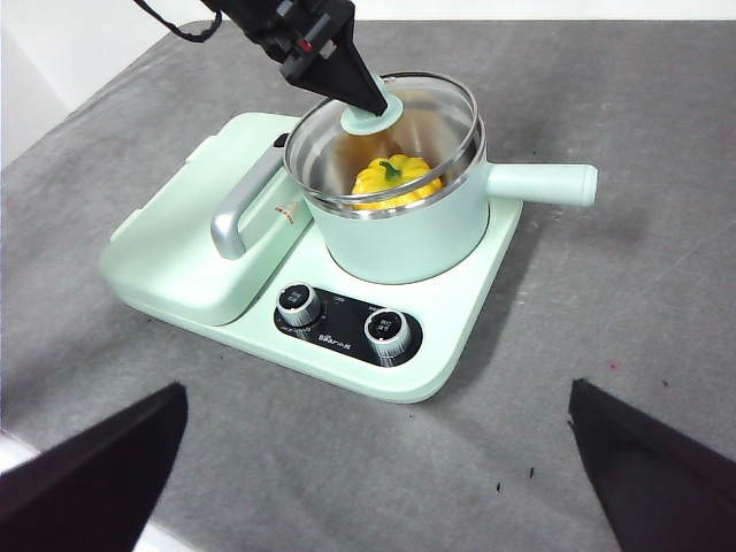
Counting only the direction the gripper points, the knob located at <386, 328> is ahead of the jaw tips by 248 mm.
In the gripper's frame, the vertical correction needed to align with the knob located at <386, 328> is 109 mm down.
